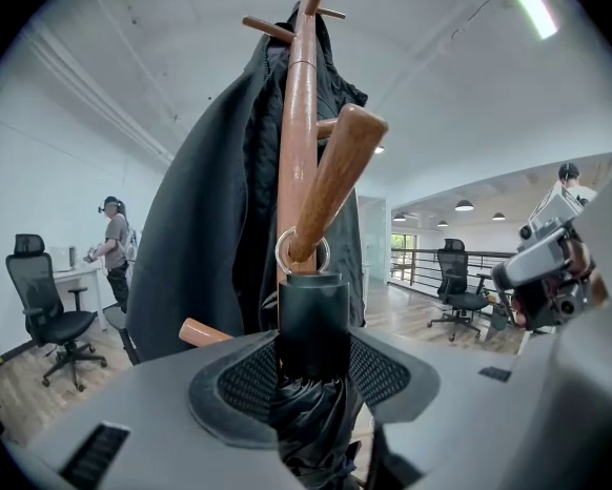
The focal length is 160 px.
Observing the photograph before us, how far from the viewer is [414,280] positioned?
3338 mm

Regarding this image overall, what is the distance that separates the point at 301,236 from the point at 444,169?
12.762 feet

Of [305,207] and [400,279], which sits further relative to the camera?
[400,279]

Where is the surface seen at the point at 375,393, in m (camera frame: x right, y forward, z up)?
(0.038, 0.062, -0.081)

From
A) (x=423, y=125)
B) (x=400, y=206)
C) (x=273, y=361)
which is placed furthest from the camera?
(x=400, y=206)

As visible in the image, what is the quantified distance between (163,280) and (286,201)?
14.5 cm

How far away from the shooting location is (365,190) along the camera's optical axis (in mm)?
4006

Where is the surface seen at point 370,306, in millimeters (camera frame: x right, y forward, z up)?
(1150, 2579, -1092)

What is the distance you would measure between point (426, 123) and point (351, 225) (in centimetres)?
403.0

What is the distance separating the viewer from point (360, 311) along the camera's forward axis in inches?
6.04

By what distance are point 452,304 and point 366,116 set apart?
2307 mm

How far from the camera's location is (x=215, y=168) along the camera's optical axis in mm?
150

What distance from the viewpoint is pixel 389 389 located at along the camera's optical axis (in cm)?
5.3

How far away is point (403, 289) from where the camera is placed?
11.289 ft

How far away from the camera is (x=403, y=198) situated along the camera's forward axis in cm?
357.3

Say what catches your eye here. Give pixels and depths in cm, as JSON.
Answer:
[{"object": "slanting wooden peg", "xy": [334, 169], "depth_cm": 6.9}, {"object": "folded umbrella", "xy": [313, 321], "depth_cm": 8.7}]

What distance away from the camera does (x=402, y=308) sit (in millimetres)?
2354

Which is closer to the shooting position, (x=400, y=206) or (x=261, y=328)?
(x=261, y=328)
